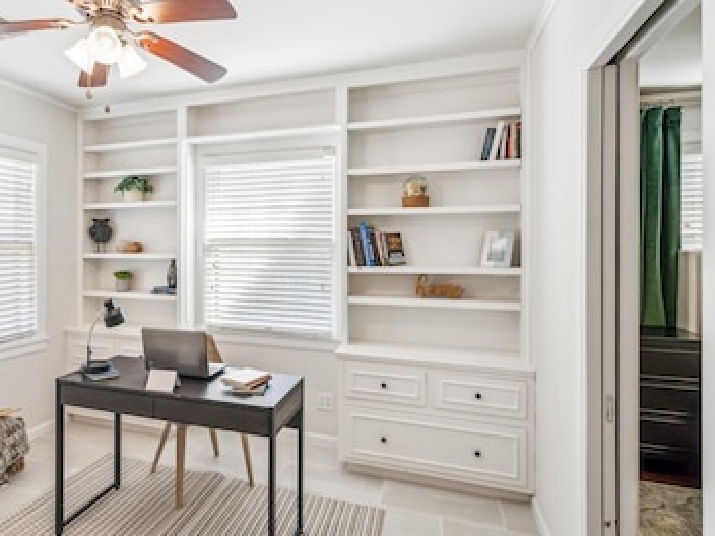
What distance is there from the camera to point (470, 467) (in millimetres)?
2973

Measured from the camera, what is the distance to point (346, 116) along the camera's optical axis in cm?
330

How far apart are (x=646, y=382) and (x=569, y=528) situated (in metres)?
1.61

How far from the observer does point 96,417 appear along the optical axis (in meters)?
3.60

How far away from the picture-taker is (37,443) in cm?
317

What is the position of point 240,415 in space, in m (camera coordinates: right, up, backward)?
(-0.49, -0.60, -1.99)

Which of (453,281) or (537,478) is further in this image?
(453,281)

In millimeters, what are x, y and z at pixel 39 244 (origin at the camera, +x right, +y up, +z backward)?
(-2386, 172, -3323)

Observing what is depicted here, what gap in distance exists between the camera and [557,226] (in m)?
2.37

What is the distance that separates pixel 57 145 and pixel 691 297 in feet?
15.1

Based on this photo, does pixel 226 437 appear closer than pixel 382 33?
No

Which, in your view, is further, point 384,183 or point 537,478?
point 384,183

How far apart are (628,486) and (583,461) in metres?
0.14

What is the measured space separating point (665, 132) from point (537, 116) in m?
1.32

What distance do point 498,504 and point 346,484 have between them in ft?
2.71

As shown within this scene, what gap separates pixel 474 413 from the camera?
297 cm

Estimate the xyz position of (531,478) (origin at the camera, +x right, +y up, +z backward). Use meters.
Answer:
(0.87, -1.11, -2.90)

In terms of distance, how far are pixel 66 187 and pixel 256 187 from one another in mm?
1554

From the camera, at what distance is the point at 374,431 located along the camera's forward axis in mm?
3087

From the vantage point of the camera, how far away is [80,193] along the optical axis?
3.69 m

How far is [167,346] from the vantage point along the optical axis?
7.42 ft
